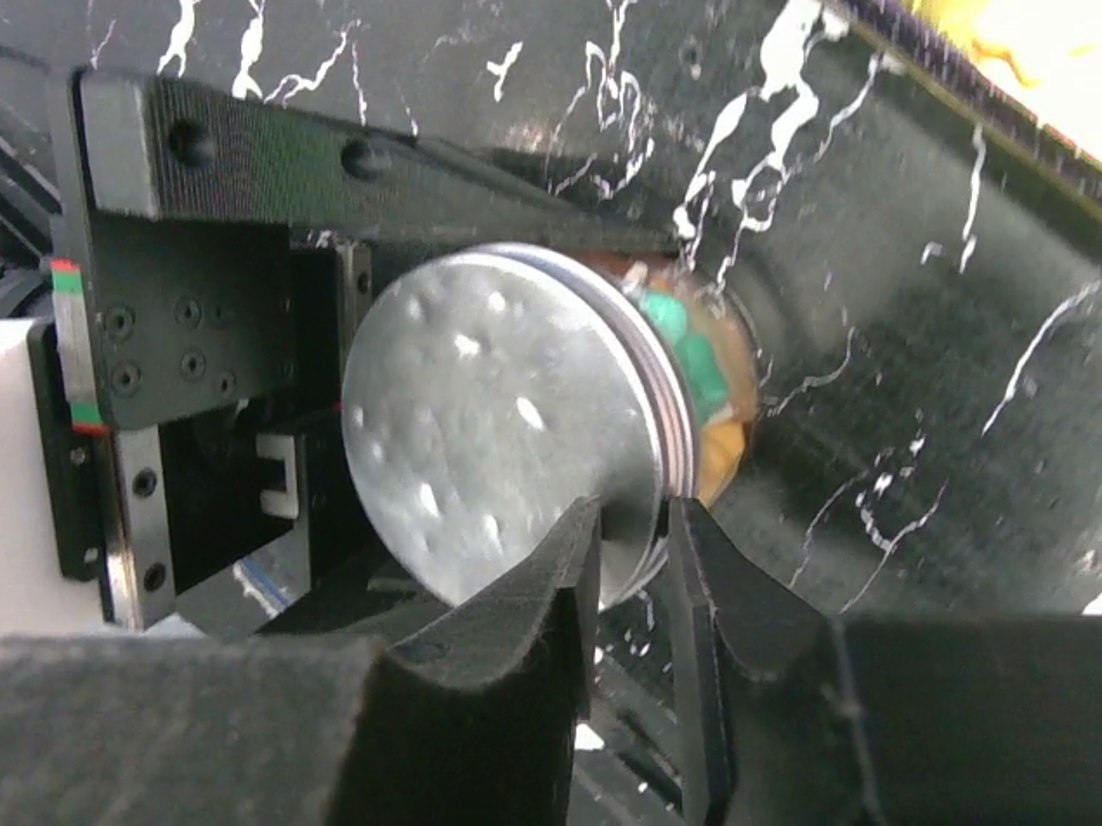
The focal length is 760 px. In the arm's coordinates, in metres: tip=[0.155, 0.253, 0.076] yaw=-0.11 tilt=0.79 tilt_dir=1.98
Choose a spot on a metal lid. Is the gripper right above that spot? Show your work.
Metal lid: at (512, 393)
Where the gripper would land: (635, 513)
Gap right in the picture ≈ -0.027 m
Gap up in the picture ≈ 0.023 m
Picture right, in the arm's axes = (cos(yaw), sin(yaw)) = (cos(-0.11), sin(-0.11)) = (0.994, -0.110)
Picture up, in the arm's axes = (-sin(yaw), cos(yaw)) = (0.110, 0.994)
Move = gap right × picture right + gap up × picture up = -0.027 × (0.994, -0.110) + 0.023 × (0.110, 0.994) = (-0.024, 0.026) m
New position = tip + move = (0.155, 0.253) + (-0.024, 0.026) = (0.131, 0.279) m
Length of the move = √((-0.024)² + 0.026²) = 0.035 m
Lined up (within 0.02 m)? 0.035 ≥ 0.02, so no
